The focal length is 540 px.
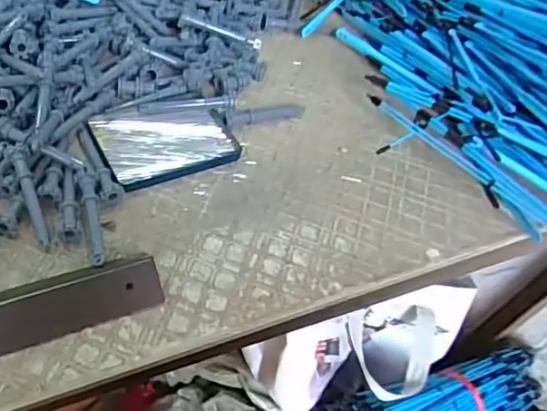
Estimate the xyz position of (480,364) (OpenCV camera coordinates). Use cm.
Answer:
(27.9, 22.5, 88.4)

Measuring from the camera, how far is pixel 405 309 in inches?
32.04

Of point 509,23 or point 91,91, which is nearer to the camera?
point 91,91

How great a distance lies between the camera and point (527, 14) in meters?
0.626

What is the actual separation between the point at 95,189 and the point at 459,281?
569mm

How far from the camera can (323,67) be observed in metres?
0.654

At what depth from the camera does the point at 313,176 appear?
0.534m

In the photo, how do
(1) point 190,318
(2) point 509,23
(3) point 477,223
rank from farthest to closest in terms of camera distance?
(2) point 509,23, (3) point 477,223, (1) point 190,318

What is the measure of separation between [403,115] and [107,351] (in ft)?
1.205

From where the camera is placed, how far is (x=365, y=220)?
51.4cm

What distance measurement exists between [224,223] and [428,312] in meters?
0.417

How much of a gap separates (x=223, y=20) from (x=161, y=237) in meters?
0.319

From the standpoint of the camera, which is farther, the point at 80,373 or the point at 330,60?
the point at 330,60

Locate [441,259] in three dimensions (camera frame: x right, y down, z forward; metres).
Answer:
(0.132, 0.044, 0.505)

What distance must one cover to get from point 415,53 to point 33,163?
43.1 centimetres

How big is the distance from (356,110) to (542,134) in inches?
6.50

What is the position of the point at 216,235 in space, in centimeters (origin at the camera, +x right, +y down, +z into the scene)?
(-5.2, 2.5, 46.1)

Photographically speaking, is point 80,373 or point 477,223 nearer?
point 80,373

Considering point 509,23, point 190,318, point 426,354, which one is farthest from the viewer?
point 426,354

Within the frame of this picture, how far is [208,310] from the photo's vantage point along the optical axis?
0.417m

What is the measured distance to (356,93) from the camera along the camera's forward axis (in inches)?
24.86

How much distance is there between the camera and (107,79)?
1.708 ft

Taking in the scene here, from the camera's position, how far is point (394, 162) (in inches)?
22.50
